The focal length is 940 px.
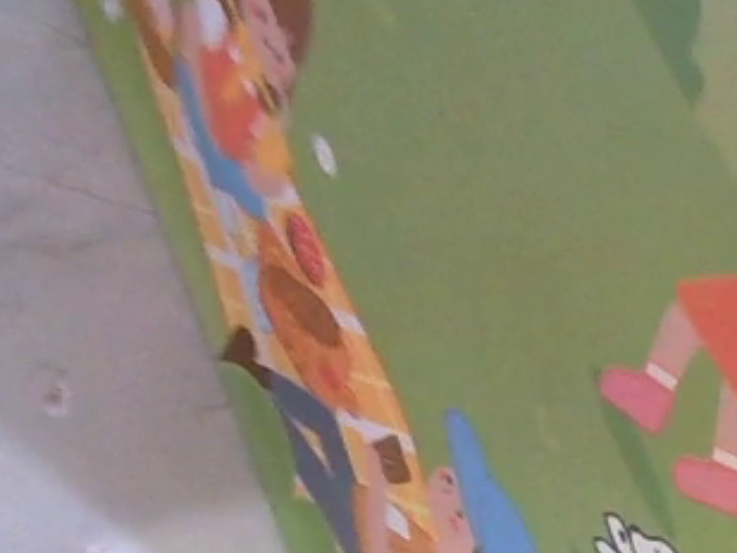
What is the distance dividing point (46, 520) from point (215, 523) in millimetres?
39

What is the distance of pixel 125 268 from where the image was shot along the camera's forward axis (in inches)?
9.51

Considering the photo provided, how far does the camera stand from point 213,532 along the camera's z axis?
0.228 meters

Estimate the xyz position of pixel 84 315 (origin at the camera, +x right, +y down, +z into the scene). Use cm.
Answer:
(-6.9, 1.0, 23.3)

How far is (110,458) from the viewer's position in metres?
0.224

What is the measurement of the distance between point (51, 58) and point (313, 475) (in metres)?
0.130

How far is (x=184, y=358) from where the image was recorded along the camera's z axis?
0.786 feet

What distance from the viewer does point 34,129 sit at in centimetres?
24.4

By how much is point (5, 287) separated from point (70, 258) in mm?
17

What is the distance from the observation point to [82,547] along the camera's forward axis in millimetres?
215

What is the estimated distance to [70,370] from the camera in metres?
0.227

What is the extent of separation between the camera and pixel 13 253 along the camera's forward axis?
231 millimetres

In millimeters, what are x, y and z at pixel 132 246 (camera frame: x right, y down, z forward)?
(-60, -7, 244)

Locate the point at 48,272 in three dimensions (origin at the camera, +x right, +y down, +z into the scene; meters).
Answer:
(-0.077, 0.000, 0.233)

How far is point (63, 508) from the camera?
216mm

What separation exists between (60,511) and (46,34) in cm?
12.3
